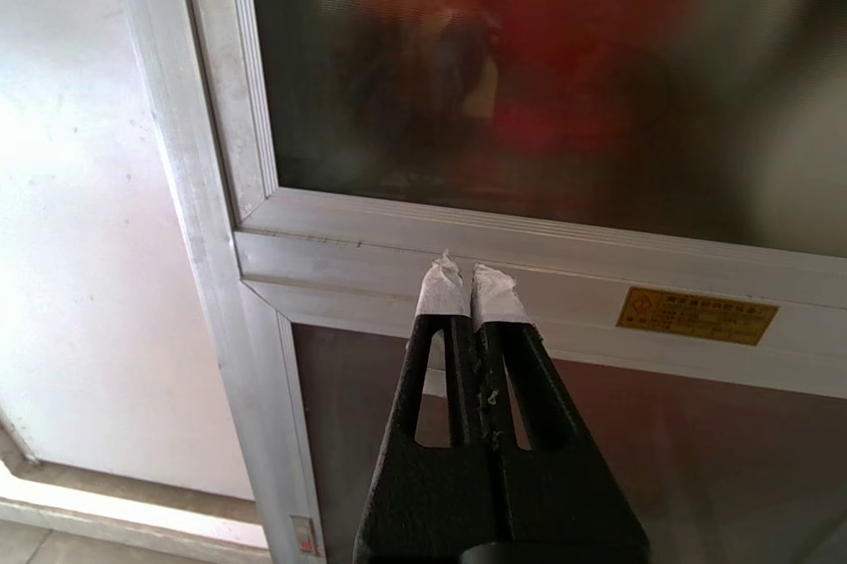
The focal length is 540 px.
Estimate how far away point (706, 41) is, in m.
0.27
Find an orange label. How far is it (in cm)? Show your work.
Pixel: (695, 315)
Edge pixels: (623, 306), (768, 326)
Size in pixels = sqrt((768 - 623)**2 + (326 - 306)**2) = 146 px
True size ~ 9.2 cm
Distance = focal length * true size / size in pixels = 540 * 9.2 / 146 = 34.0 cm
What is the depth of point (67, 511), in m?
1.12
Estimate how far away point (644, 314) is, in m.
0.35
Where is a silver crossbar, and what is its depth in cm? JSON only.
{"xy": [595, 268], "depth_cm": 34.3}
